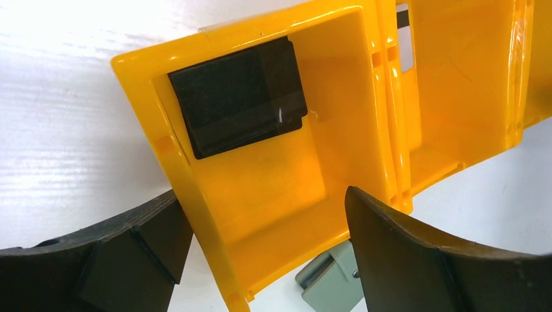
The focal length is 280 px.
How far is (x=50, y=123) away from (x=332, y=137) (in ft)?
0.56

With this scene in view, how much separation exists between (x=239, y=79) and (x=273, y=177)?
0.285 ft

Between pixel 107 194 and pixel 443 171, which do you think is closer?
pixel 107 194

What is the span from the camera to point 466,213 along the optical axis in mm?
367

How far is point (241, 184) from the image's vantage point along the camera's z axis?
20.6 cm

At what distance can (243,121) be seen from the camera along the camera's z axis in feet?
0.53

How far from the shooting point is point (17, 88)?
146 mm

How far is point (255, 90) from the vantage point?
0.521 ft

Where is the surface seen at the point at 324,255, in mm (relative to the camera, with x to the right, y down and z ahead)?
(44, 94, 276)

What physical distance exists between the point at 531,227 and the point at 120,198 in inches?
23.71

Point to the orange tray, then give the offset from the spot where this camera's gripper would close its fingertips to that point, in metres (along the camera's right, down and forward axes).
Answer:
[381,117], offset (0.061, -0.040, 0.007)

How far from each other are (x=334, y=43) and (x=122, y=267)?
0.14 m

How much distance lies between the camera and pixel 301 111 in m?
0.18

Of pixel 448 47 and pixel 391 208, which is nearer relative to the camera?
pixel 391 208

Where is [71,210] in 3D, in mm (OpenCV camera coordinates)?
(-128, 31, 171)

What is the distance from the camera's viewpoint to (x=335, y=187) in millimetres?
222

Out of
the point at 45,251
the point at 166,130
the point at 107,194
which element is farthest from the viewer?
the point at 107,194

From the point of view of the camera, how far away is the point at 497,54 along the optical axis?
7.90 inches
